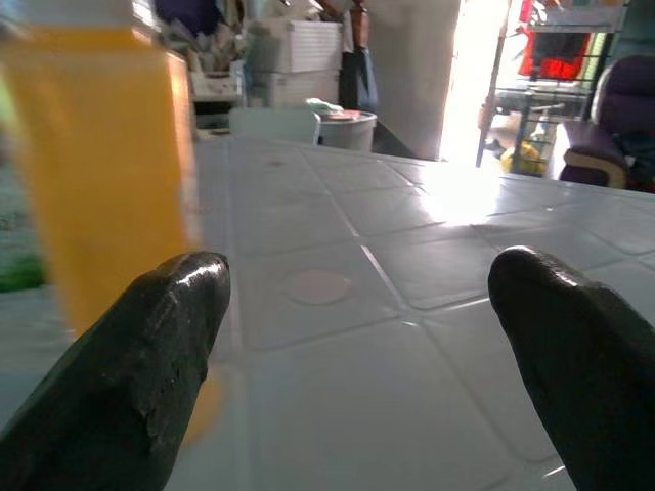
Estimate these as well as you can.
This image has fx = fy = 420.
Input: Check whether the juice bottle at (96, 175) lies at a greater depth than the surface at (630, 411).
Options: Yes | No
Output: Yes
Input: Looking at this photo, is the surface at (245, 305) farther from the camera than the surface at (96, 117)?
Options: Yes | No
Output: Yes
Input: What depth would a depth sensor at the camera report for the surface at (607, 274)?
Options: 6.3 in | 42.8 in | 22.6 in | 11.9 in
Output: 11.9 in
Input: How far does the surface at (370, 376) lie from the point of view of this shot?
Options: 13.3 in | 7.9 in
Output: 7.9 in
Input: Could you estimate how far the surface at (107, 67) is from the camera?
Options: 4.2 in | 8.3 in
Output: 4.2 in
